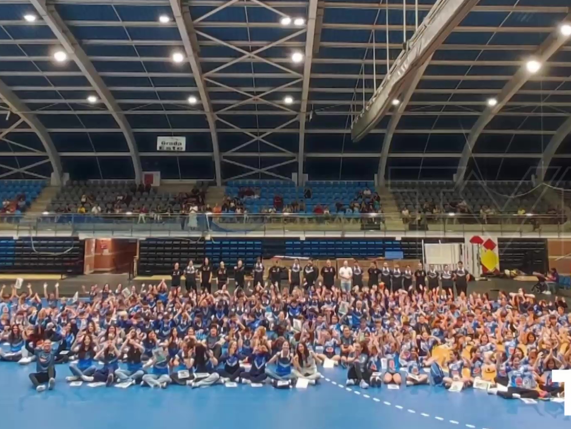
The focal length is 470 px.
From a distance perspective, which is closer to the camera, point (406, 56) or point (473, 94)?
point (406, 56)

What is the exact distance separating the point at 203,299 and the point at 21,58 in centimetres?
1534

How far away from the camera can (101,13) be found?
19.1m

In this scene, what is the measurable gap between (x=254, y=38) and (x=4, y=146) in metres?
21.7

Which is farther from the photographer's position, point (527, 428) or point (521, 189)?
point (521, 189)

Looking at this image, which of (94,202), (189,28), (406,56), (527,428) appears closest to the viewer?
(527,428)

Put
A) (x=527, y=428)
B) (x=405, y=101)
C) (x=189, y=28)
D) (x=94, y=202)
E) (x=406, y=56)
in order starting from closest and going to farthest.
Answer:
(x=527, y=428) → (x=406, y=56) → (x=189, y=28) → (x=405, y=101) → (x=94, y=202)

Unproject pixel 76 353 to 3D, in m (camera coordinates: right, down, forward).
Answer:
(-5.63, 3.75, 12.58)

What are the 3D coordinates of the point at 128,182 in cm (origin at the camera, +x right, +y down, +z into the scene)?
(-1179, -240, 3493)

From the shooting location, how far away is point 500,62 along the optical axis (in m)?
22.5

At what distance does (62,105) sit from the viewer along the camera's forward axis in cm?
2786

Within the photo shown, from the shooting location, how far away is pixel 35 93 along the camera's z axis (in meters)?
26.3

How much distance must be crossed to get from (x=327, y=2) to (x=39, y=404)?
1659cm

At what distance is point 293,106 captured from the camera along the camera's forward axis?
2787cm

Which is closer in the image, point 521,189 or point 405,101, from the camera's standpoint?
point 405,101

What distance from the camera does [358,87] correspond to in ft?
82.9

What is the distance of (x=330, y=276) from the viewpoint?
21.9 metres

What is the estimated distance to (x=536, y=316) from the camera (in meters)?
16.1

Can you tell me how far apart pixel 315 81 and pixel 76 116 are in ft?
50.1

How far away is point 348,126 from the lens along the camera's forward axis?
2996 cm

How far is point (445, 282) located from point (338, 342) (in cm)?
937

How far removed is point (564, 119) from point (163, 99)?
2487 cm

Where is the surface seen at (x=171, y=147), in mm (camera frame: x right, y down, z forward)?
(-7192, -4206, 29331)
